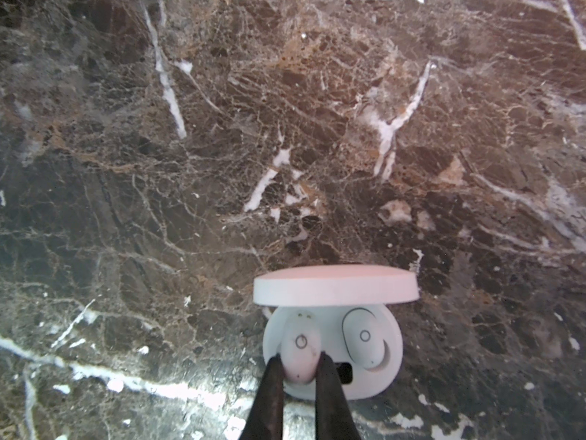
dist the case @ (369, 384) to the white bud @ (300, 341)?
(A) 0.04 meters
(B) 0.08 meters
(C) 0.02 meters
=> A
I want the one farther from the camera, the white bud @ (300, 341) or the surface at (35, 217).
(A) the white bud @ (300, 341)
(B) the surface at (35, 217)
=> B
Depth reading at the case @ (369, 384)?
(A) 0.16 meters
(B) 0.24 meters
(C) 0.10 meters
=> C
